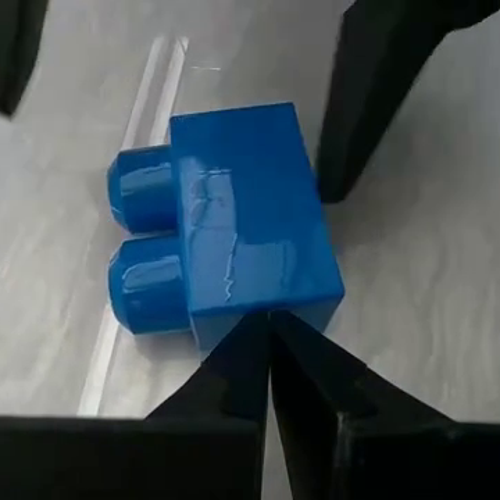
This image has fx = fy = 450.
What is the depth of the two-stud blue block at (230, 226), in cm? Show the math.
Actual size ≈ 5.3 cm
Edge pixels: (120, 247), (321, 209)
Apparent size = √((321 − 120)² + (247 − 209)²) = 205 px
Distance = focal length × actual size ÷ apparent size = 450 × 5.3 ÷ 205 = 11.6 cm
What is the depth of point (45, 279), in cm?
14.3
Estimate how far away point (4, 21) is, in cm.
9.2
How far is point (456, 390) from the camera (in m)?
0.126
